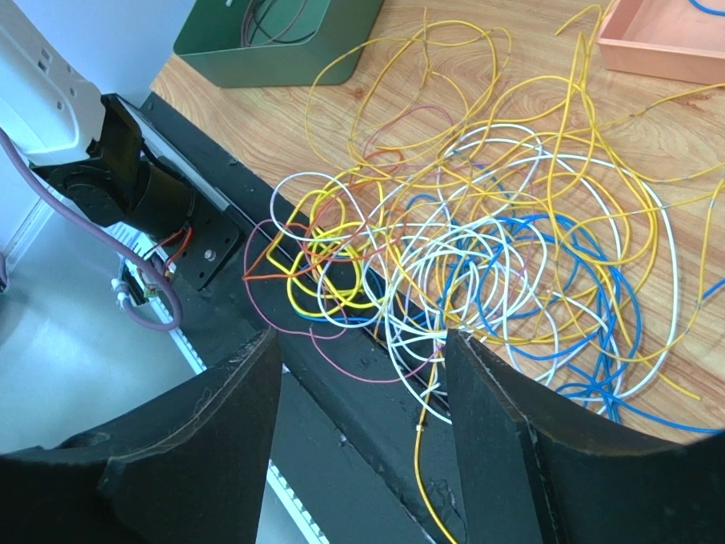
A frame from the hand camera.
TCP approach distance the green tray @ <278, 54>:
0.376 meters.
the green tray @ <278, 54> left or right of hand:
Left.
